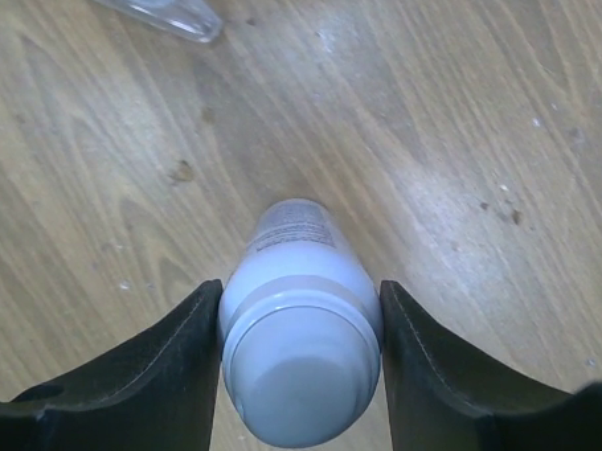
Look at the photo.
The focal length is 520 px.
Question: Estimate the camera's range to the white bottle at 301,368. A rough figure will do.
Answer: 10 cm

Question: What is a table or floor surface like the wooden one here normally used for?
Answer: It is normally used as a flat, sturdy surface to support things.

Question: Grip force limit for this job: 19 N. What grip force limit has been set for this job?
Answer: The grip force limit is 19 N.

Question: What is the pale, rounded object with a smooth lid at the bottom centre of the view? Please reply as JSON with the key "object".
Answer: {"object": "bottle"}

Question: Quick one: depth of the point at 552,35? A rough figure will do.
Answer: 23 cm

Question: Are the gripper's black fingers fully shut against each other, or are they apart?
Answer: Apart, around an object

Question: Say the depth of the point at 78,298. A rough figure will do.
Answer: 27 cm

